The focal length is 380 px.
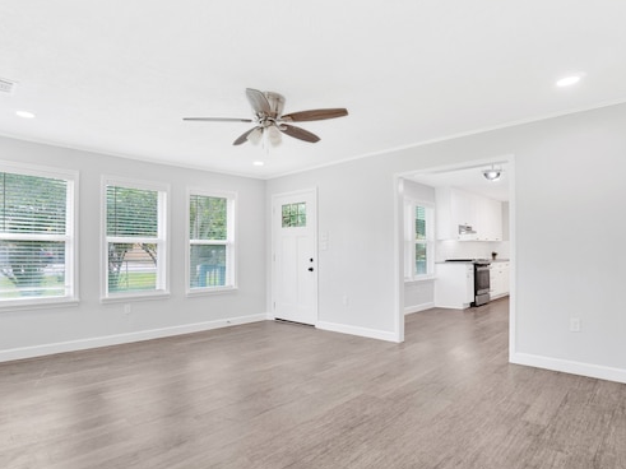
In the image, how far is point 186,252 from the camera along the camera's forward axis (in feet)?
18.9

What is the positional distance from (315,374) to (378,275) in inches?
77.0

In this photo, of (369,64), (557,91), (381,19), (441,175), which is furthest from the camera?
(441,175)

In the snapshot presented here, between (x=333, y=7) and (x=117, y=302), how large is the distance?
15.0ft

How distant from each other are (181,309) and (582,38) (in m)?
5.44

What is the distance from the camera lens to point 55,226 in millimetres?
4620

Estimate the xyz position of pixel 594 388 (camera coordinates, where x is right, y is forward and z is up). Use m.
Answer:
(2.49, 3.37, -1.36)

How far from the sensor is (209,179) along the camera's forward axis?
6.14 metres

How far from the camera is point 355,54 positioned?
2654mm

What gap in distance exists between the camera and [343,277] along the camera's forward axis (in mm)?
5719

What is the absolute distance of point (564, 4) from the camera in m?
2.18

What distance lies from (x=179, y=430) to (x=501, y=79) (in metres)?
3.60

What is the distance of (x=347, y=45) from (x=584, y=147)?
2.71 m

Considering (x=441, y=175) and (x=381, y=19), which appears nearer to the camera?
(x=381, y=19)

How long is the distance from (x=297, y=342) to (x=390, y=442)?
2.78 metres

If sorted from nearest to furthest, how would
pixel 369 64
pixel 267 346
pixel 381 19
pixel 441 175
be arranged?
pixel 381 19
pixel 369 64
pixel 267 346
pixel 441 175

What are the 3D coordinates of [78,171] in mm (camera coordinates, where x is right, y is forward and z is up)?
(-3008, 4781, 804)

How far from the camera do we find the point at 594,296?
144 inches

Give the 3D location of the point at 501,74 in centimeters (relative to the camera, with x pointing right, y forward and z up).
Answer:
(146, 302, 123)

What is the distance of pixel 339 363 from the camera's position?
412 cm

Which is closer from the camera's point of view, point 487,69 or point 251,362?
point 487,69

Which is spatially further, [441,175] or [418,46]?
[441,175]

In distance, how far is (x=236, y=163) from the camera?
5.82m
